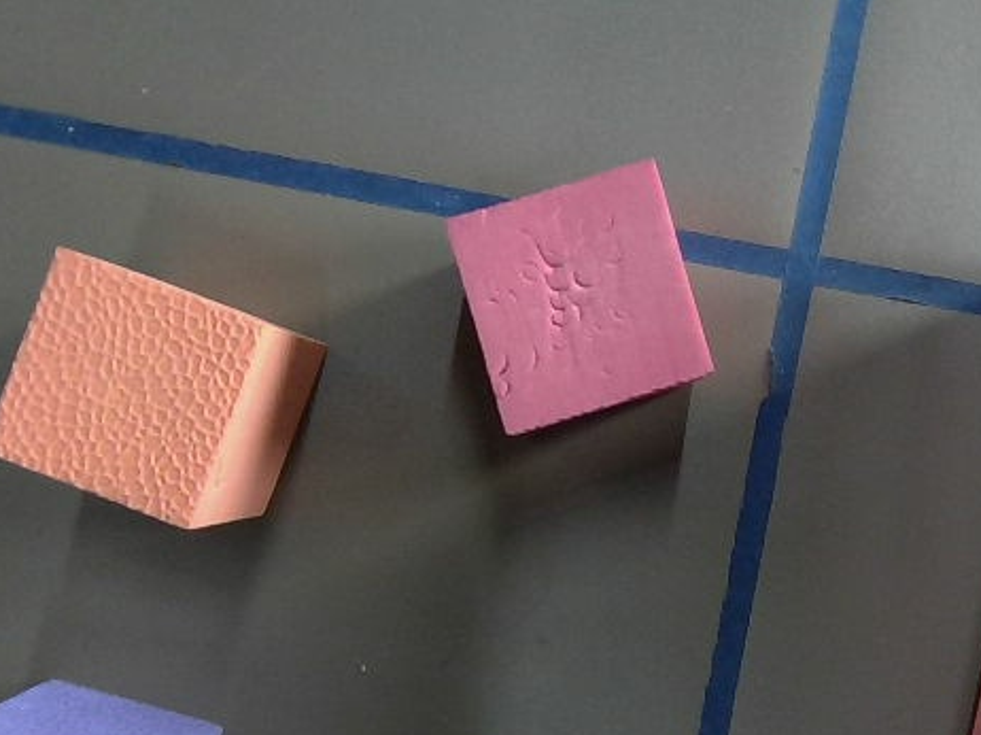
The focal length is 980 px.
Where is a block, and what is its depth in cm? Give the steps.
Pixel: (156, 398)
Edge pixels: (20, 346), (287, 448)
Size in the image = sqrt((287 - 20)^2 + (448 - 346)^2) = 286 px
Real size ≈ 8.0 cm
Distance from the camera = focal length * real size / size in the image = 980 * 8.0 / 286 = 27.4 cm
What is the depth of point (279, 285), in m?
0.33
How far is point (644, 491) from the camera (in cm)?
32.7
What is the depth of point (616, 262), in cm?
26.8
